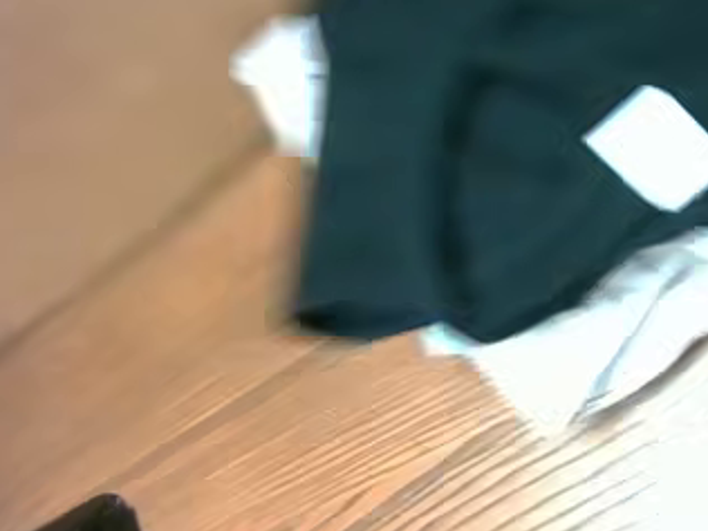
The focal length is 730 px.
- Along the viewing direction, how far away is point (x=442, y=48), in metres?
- about 0.280 metres
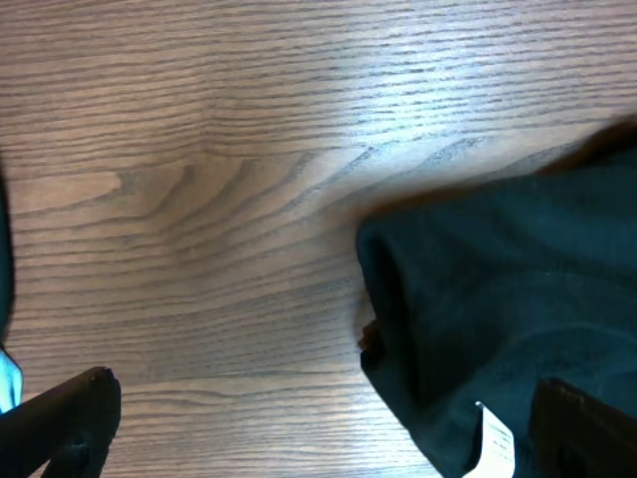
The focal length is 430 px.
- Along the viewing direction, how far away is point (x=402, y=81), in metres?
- about 0.216 metres
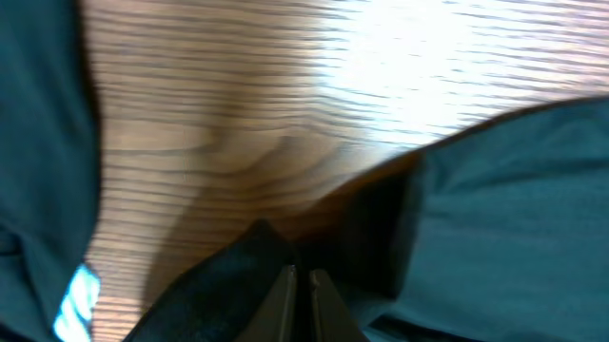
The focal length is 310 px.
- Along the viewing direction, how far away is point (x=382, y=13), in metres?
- about 0.139 metres
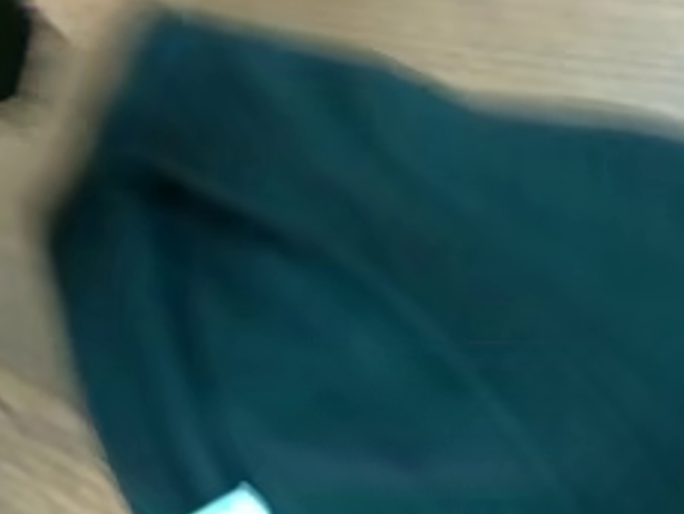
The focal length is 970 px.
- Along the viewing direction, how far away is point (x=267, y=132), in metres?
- about 0.303 metres
